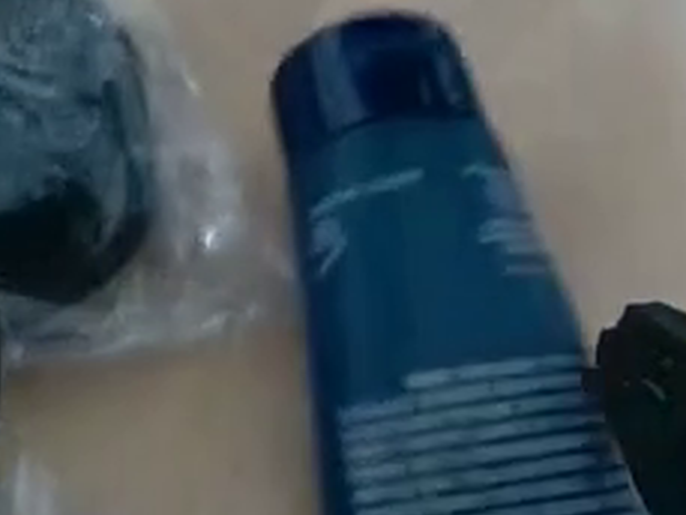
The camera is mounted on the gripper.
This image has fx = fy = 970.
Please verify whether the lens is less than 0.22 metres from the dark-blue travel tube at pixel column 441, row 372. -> yes
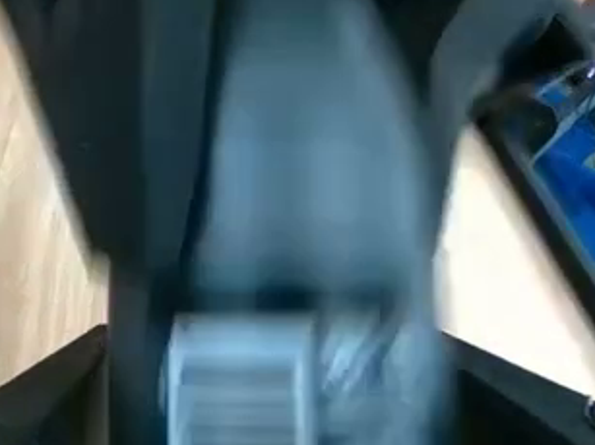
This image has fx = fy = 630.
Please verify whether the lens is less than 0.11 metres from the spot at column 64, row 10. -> yes
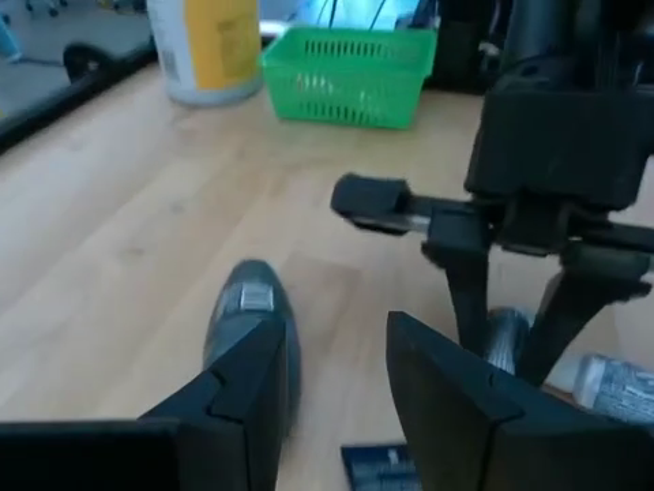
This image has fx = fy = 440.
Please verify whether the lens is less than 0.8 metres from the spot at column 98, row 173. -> yes
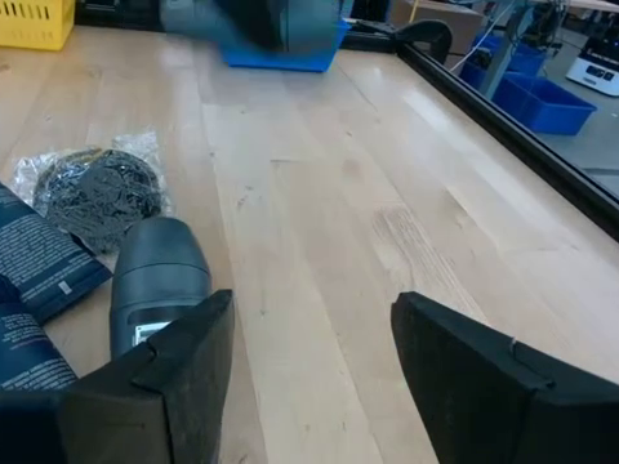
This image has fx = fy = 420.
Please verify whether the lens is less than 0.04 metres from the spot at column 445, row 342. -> no
